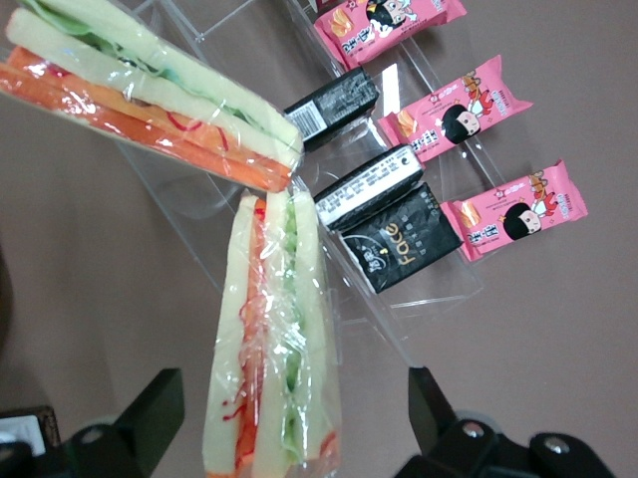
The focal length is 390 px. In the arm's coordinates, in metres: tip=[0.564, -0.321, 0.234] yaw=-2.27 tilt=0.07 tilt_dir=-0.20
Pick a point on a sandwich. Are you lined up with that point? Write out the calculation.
Sandwich: pixel (271, 340)
Going straight down, the gripper lands at: (301, 362)
Error right in the picture ≈ -0.013 m
Error up in the picture ≈ 0.008 m
Picture right, in the arm's axes = (cos(yaw), sin(yaw)) = (cos(-2.27), sin(-2.27)) = (-0.644, -0.765)
Picture up, in the arm's axes = (-sin(yaw), cos(yaw)) = (0.765, -0.644)
Move = error right × picture right + error up × picture up = -0.013 × (-0.644, -0.765) + 0.008 × (0.765, -0.644) = (0.014, 0.005) m
New position = tip + move = (0.564, -0.321) + (0.014, 0.005) = (0.578, -0.316) m
Distance to move = √(0.014² + 0.005²) = 0.015 m
Lined up (within 0.02 m)? 0.015 < 0.02, so yes
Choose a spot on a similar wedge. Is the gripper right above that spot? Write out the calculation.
Similar wedge: pixel (151, 95)
Going straight down, the gripper lands at: (301, 362)
Error right in the picture ≈ -0.065 m
Error up in the picture ≈ 0.118 m
Picture right, in the arm's axes = (cos(yaw), sin(yaw)) = (cos(-2.27), sin(-2.27)) = (-0.644, -0.765)
Picture up, in the arm's axes = (-sin(yaw), cos(yaw)) = (0.765, -0.644)
Move = error right × picture right + error up × picture up = -0.065 × (-0.644, -0.765) + 0.118 × (0.765, -0.644) = (0.132, -0.026) m
New position = tip + move = (0.564, -0.321) + (0.132, -0.026) = (0.696, -0.347) m
Distance to move = √(0.132² + (-0.026)²) = 0.135 m
Lined up (within 0.02 m)? 0.135 ≥ 0.02, so no
